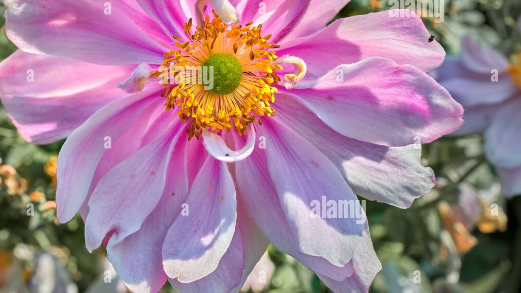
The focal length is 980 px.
true width of the yellow stamen ring near (230, 85) ... 19 millimeters
the yellow stamen ring near (230, 85) distance to camera ... 157 millimeters
